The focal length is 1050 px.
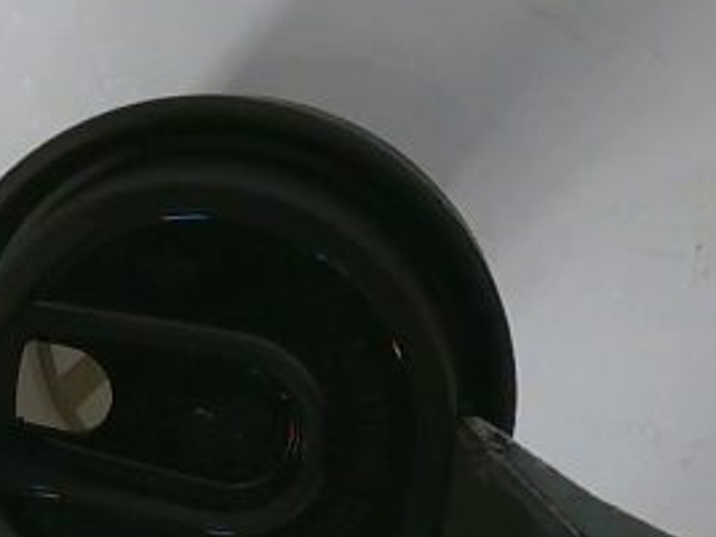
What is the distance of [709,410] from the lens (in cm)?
26.1

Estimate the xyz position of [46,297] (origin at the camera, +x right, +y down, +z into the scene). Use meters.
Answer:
(-0.042, 0.004, 0.137)

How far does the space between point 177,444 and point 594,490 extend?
5.84 inches

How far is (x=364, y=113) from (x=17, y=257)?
120 mm

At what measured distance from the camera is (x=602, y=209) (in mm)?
249

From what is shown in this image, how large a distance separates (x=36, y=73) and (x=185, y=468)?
124 mm

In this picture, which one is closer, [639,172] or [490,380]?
[490,380]

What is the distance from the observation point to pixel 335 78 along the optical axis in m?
0.238

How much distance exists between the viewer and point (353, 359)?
0.142 metres

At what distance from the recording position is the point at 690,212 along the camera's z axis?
25.1 cm

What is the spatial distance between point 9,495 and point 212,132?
58 millimetres

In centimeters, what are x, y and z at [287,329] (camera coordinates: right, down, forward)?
(-1.0, 0.8, 14.1)

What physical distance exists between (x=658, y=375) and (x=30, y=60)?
16.4 centimetres

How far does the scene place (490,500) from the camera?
12.3 cm

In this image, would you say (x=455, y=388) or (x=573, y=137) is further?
(x=573, y=137)

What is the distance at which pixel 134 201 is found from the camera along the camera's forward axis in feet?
0.441

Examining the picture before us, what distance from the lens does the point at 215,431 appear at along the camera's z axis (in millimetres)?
145

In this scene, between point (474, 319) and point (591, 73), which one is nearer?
point (474, 319)

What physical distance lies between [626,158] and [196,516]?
0.146 meters

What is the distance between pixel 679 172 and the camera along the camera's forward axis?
0.815 ft

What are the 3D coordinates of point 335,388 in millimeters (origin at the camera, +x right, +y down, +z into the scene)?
(-3, 16, 143)
